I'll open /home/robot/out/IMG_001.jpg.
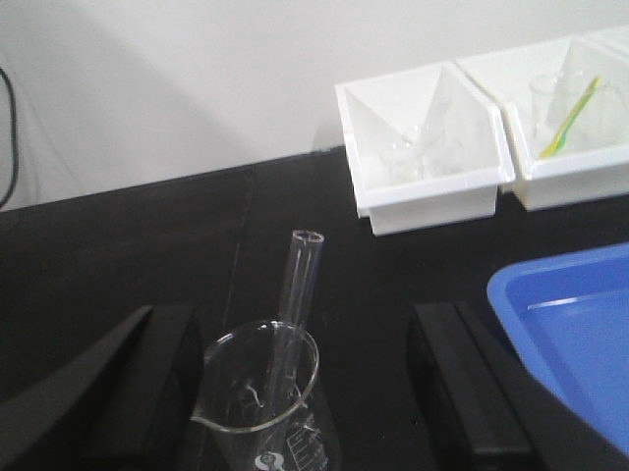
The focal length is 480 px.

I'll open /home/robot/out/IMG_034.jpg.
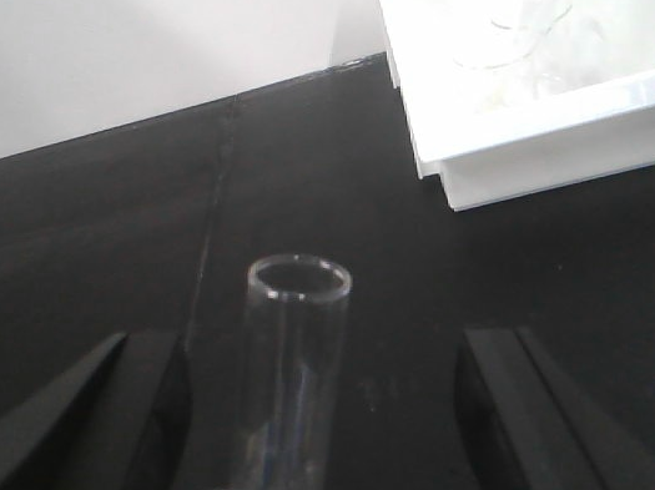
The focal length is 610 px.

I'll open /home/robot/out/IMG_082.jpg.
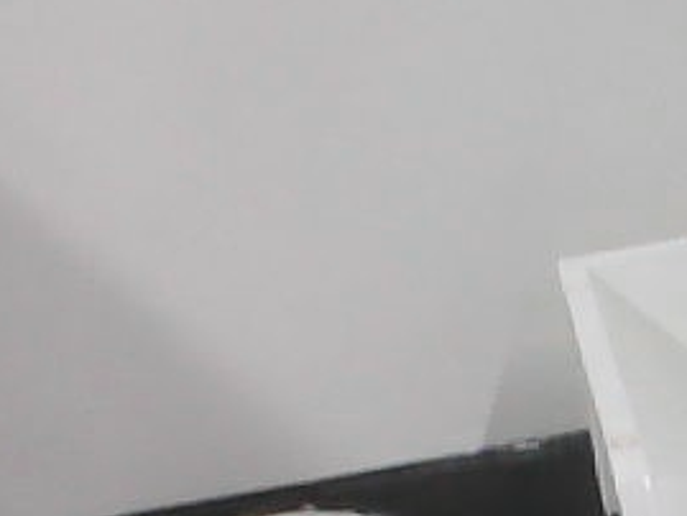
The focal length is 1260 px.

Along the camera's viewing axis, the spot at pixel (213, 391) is sixty-six centimetres out.
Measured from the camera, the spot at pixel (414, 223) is sixty-two centimetres away.
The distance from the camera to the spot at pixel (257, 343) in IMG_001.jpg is thirty-one centimetres.
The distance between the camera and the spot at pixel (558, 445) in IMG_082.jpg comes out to sixty-four centimetres.
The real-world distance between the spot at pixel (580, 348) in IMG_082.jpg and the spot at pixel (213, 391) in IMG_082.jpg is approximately twenty-four centimetres.
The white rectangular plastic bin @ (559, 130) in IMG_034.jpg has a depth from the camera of thirty-one centimetres.
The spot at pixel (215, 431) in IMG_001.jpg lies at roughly twenty-six centimetres from the camera.
